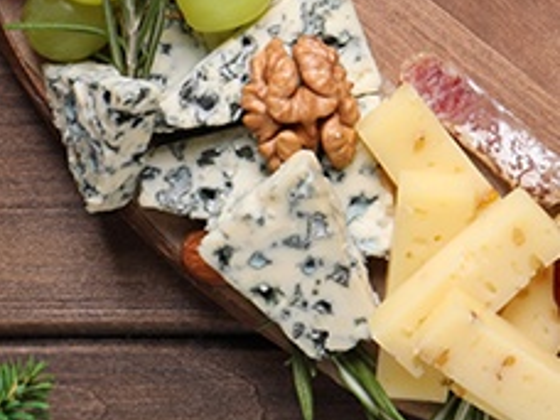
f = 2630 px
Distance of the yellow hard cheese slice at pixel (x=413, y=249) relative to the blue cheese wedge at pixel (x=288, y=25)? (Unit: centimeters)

Roughly 6.8 centimeters.

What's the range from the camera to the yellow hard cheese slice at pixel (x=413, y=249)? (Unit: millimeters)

Roughly 698 millimeters.

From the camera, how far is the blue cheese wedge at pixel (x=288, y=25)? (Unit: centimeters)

Roughly 70.6 centimeters.

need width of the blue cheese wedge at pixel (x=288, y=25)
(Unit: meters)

Roughly 0.033 meters.

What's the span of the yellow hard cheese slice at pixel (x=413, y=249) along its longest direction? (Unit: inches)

Roughly 2.4 inches.

